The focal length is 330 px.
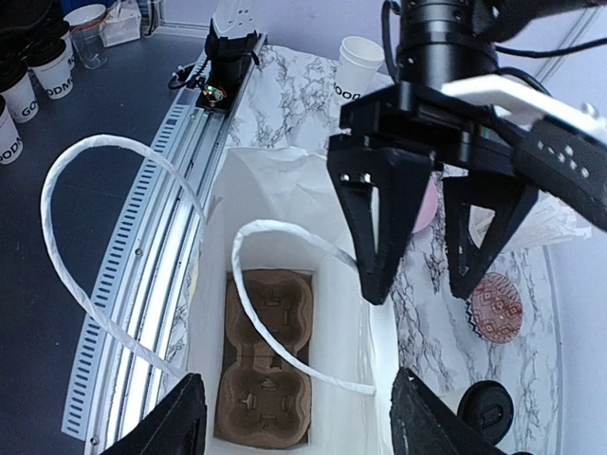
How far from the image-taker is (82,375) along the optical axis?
1.111 ft

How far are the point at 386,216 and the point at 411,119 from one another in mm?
42

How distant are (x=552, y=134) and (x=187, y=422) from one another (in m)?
0.14

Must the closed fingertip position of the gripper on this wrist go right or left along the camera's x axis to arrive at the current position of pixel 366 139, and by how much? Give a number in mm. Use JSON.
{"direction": "right", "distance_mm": 30}

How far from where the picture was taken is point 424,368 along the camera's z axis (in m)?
0.43

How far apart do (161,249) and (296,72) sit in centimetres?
48.5

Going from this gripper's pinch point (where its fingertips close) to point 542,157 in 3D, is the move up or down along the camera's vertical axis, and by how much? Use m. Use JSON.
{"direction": "up", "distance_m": 0.074}

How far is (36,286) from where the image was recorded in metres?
0.37

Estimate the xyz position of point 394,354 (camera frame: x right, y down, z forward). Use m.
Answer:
(0.056, 0.074, 0.172)

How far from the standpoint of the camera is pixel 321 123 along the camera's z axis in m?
0.61

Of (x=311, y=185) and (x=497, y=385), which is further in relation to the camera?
(x=497, y=385)

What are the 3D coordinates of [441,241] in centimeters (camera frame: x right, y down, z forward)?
(25.7, 2.8, 53.8)

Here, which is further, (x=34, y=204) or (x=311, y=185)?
(x=34, y=204)

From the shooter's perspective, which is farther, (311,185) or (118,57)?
(118,57)

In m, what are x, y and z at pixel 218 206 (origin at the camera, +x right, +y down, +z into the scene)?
(-0.054, -0.013, 0.224)

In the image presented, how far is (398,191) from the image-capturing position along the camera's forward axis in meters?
0.12

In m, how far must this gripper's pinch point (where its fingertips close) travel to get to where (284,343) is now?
0.30

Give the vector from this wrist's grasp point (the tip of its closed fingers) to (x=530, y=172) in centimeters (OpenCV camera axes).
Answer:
(8.2, -7.1, 0.1)

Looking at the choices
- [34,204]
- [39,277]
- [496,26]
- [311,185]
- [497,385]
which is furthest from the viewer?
[34,204]

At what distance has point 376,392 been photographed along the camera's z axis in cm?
16.8

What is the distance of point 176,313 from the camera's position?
1.332 feet

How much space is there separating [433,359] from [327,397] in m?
0.23

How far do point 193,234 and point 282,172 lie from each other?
26.8 cm

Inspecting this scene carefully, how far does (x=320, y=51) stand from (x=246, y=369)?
2.465 ft

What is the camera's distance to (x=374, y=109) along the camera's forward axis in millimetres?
137

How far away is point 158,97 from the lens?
0.58m

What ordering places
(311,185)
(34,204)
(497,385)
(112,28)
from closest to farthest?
1. (311,185)
2. (497,385)
3. (34,204)
4. (112,28)
